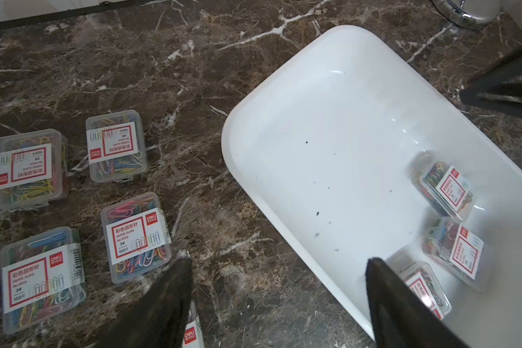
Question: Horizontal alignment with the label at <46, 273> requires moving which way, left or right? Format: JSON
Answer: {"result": "left"}

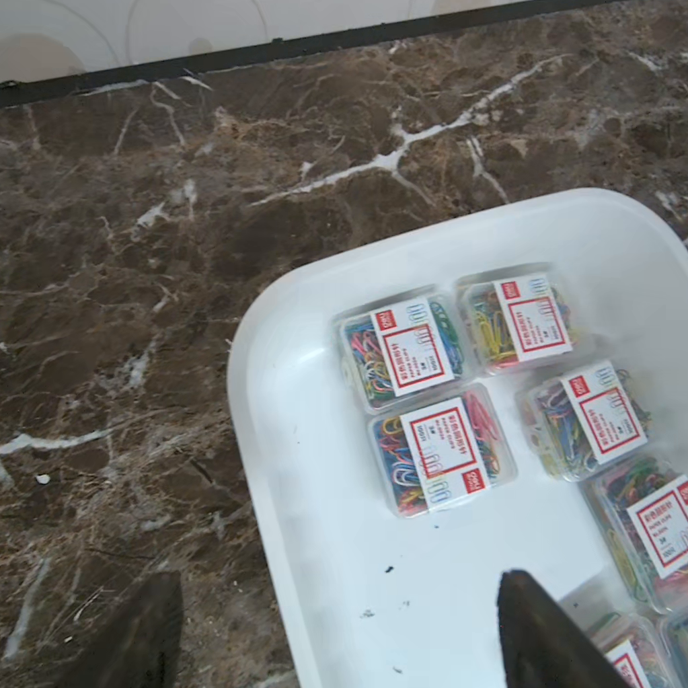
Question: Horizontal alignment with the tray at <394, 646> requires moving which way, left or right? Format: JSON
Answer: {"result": "right"}

